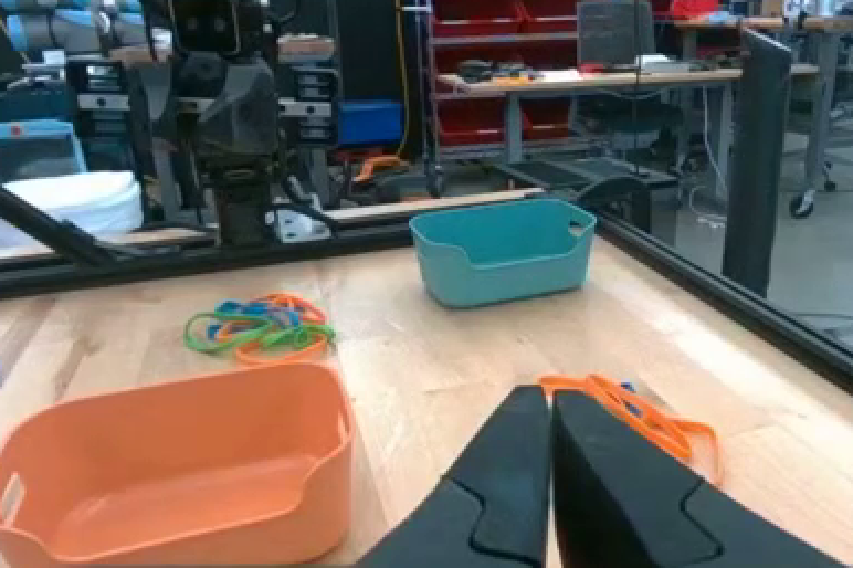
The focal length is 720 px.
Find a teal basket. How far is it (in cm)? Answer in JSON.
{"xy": [531, 237], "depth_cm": 69.9}
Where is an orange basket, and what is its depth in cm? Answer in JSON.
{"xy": [186, 474], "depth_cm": 38.3}
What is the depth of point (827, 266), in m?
2.917
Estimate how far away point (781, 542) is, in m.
0.063
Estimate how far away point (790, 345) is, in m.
0.508
